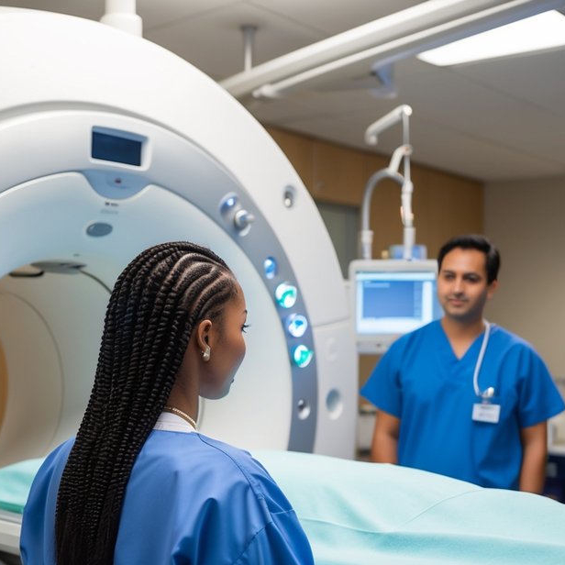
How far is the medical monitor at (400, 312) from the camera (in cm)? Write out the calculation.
Opposite edges: (382, 259), (381, 354)
True size: about 27.1 cm
Apparent size = sqrt((382 - 381)^2 + (354 - 259)^2) = 95 px
Focal length: about 970 px
Distance from the camera = focal length * true size / apparent size = 970 * 27.1 / 95 = 276.7 cm
